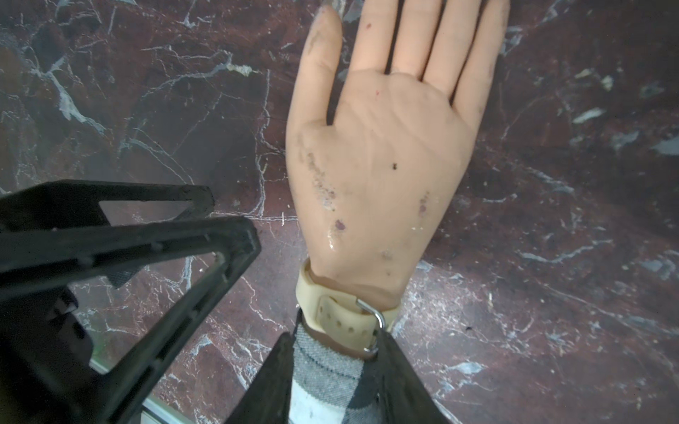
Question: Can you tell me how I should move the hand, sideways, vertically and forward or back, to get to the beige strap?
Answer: 1 mm to the left, 0 mm up and 14 mm forward.

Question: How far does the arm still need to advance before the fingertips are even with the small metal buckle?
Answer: 16 mm.

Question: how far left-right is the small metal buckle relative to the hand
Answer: 12 mm to the right.

